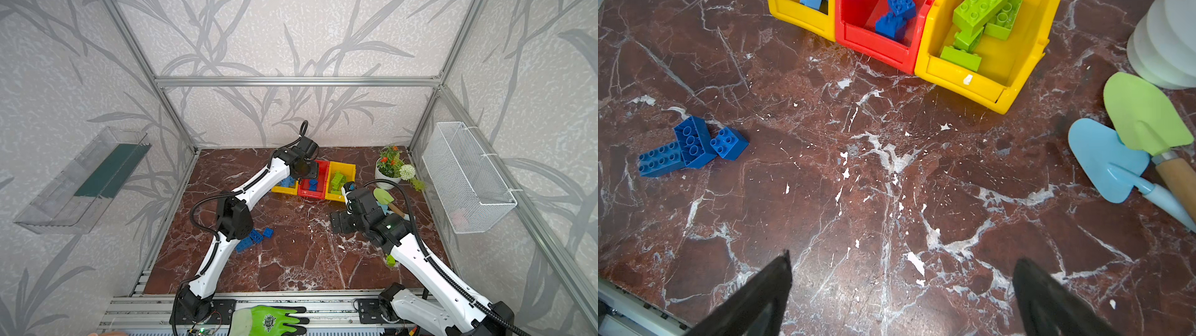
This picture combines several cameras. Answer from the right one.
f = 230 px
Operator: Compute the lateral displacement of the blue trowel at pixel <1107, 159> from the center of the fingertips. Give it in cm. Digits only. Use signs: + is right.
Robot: 23.8
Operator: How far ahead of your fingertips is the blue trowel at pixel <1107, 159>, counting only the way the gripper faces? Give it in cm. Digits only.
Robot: 15.3
